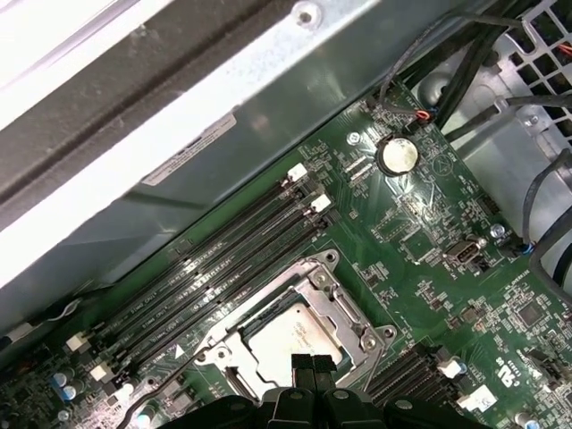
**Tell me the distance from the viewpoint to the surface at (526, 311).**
Approximately 0.208 m

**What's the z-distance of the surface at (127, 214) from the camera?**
Approximately 0.108 m

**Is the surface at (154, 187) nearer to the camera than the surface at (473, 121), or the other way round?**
The surface at (154, 187)

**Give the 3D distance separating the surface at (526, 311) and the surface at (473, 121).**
Approximately 0.120 m

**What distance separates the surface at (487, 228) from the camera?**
Approximately 0.208 m

